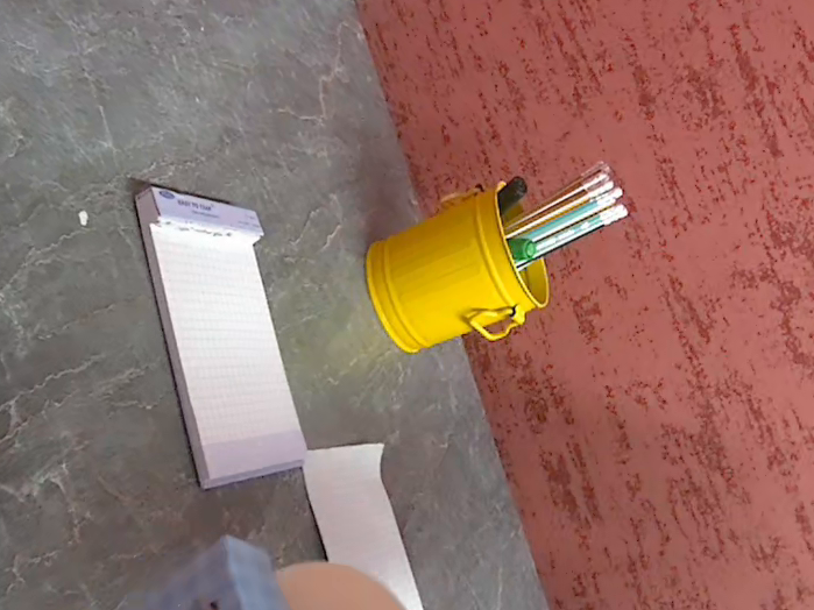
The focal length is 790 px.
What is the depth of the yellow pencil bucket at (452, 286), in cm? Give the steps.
Actual size ≈ 11.2 cm
Edges: (382, 321), (509, 251)
Apparent size = √((509 - 382)² + (321 - 251)²) = 145 px
Distance = focal length × actual size / apparent size = 790 × 11.2 / 145 = 61.0 cm
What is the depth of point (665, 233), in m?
0.728
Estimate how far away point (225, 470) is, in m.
0.406
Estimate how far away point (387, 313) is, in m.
0.620
